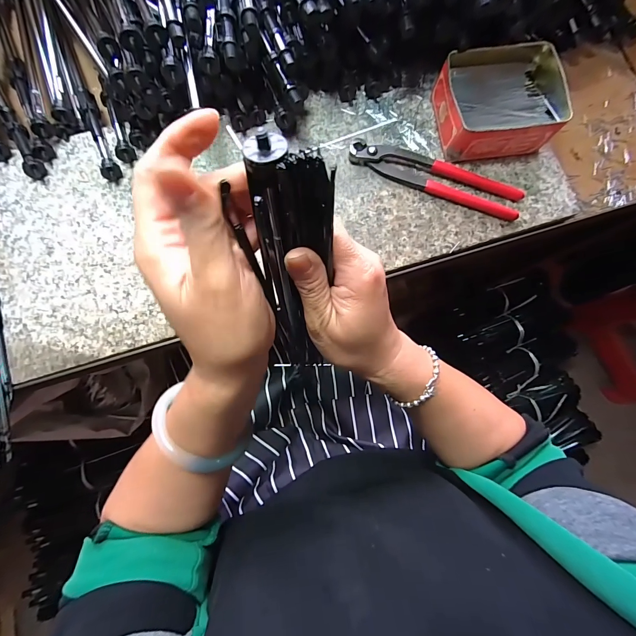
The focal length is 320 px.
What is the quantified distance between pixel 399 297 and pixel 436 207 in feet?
2.389

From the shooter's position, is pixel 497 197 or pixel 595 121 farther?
pixel 595 121

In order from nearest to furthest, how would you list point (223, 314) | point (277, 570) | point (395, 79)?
point (223, 314)
point (277, 570)
point (395, 79)

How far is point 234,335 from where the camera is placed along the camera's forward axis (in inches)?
5.79

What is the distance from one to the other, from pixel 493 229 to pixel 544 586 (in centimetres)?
31.3

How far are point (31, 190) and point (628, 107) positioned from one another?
73.1 cm

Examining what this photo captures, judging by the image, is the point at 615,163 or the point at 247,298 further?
the point at 615,163

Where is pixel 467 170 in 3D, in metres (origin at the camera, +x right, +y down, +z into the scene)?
(0.173, -0.171, 0.367)

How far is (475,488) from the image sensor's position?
26.1 centimetres

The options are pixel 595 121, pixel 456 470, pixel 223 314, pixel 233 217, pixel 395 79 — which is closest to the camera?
pixel 223 314

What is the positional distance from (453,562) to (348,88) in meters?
0.447

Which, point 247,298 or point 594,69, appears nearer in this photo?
point 247,298

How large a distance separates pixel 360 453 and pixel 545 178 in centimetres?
37.9

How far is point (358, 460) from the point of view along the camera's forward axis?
1.121 feet

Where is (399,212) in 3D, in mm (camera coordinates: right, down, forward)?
(91, -117, 355)

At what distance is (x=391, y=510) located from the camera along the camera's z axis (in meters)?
0.242

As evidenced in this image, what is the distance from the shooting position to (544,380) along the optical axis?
1020mm

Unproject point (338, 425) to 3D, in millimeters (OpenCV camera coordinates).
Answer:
(28, 151, 445)

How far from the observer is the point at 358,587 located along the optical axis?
0.643 ft

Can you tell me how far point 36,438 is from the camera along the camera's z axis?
0.644 meters

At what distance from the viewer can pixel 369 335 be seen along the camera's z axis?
0.658 ft

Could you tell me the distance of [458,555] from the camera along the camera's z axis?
19.8cm

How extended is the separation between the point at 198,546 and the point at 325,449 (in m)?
0.169
